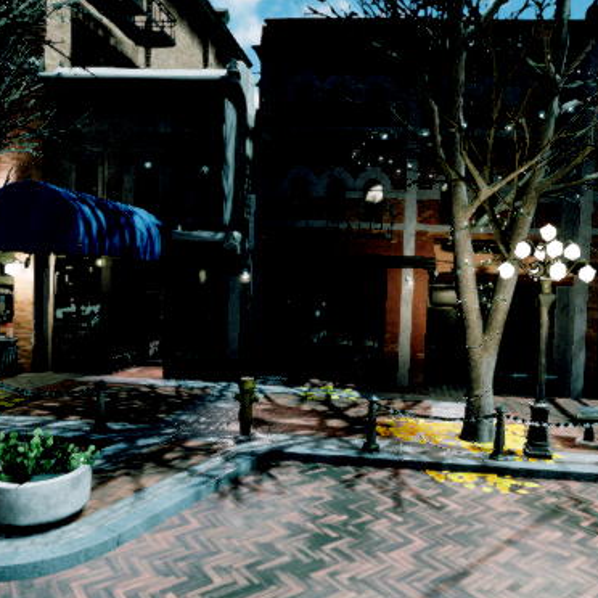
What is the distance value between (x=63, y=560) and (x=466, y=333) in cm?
636

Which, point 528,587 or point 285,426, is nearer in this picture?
point 528,587

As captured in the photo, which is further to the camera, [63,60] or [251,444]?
[63,60]

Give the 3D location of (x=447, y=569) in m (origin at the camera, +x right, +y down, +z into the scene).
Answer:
(1.51, 2.71, 5.01)

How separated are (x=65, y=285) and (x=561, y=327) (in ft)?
42.1

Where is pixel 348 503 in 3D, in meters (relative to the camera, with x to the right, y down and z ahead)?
(0.66, 2.62, 6.55)

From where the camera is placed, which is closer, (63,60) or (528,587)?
(528,587)

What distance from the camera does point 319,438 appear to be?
8.79 m

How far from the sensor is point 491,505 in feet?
21.1

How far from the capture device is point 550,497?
6.65m

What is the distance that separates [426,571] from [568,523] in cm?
222

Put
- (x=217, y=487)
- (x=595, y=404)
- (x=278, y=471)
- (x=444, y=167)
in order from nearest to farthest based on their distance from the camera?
1. (x=217, y=487)
2. (x=278, y=471)
3. (x=444, y=167)
4. (x=595, y=404)

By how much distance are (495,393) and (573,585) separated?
27.2ft

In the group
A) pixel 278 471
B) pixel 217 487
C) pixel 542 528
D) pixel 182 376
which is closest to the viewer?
pixel 542 528

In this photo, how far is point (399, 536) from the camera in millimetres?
5708

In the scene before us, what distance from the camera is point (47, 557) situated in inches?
203

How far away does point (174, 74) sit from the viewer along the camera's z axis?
12.7 m

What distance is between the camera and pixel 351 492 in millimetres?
6895

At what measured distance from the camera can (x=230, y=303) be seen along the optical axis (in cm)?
1326

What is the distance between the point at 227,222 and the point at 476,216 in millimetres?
6392

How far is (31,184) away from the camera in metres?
9.81

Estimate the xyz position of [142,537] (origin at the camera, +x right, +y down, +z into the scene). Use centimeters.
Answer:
(-163, 256, 581)

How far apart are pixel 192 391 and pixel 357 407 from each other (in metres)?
3.93
